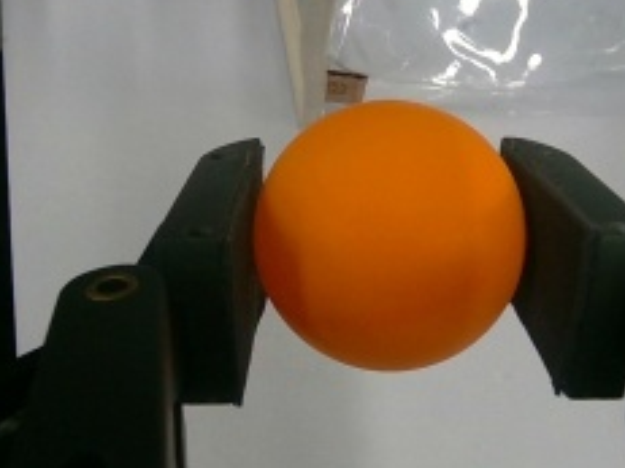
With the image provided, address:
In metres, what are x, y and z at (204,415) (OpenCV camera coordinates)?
(-0.054, 0.090, 0.303)

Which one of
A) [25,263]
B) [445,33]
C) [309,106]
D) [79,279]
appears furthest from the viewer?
[25,263]

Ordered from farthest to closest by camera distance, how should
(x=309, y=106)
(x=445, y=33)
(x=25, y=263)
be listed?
(x=25, y=263) → (x=445, y=33) → (x=309, y=106)

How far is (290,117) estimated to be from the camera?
298 millimetres

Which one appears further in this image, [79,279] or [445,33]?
[445,33]

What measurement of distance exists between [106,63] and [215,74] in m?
0.060

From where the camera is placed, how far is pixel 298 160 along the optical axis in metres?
0.094

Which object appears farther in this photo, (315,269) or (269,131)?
(269,131)

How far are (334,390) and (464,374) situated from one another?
6.4 centimetres

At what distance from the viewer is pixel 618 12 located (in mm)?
277

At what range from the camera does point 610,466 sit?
274mm

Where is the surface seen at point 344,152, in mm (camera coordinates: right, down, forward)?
(5, -13, 90)

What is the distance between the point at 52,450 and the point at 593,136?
0.283 metres

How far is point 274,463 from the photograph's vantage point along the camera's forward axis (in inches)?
11.70

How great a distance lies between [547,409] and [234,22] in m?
0.248

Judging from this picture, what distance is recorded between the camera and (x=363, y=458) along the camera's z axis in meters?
0.291

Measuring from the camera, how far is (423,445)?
0.287 meters

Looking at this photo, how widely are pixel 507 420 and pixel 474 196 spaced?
8.96 inches

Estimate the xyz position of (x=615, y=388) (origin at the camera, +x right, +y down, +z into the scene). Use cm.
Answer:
(4.3, 2.2, 8.2)

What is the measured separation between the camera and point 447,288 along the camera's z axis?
0.084 metres

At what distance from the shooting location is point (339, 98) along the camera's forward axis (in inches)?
10.38

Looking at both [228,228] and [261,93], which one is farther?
[261,93]

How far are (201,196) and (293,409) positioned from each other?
0.227 meters
